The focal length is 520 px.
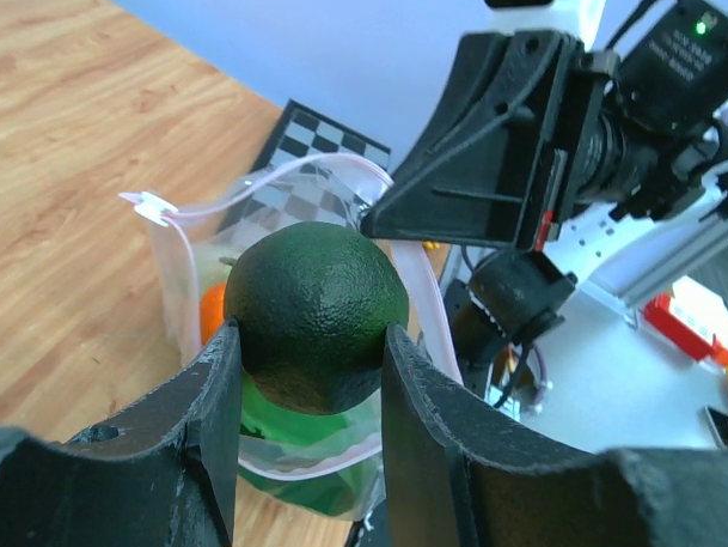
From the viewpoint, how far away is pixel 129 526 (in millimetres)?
52

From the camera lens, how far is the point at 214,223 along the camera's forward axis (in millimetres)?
235

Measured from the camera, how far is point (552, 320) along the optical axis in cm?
49.3

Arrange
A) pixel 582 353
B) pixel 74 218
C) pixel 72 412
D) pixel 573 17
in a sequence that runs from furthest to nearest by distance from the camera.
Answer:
pixel 582 353, pixel 74 218, pixel 72 412, pixel 573 17

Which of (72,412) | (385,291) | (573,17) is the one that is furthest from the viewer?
(72,412)

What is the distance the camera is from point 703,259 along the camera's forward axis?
2.470 ft

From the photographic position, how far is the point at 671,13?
0.899 feet

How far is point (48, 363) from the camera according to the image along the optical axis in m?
0.373

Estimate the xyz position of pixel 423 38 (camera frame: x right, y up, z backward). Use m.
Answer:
(0.080, 0.318, -0.706)

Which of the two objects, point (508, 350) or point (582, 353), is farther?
point (582, 353)

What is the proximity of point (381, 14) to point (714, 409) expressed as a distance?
2.306 feet

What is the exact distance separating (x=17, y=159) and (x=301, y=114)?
350 millimetres

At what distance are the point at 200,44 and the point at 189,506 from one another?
0.866m

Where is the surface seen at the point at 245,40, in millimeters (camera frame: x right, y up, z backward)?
(-182, 356, -773)

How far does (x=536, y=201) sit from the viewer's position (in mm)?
251

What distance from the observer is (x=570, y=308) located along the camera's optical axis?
2.470ft

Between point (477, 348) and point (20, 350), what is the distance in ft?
1.387

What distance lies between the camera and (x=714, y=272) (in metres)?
3.349

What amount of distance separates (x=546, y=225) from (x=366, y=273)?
14.8cm

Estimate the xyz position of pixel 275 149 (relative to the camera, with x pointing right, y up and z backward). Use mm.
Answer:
(-108, 150, -616)

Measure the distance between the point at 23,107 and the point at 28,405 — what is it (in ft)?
1.140

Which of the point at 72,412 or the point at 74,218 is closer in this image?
the point at 72,412

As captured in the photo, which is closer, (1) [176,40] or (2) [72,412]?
(2) [72,412]
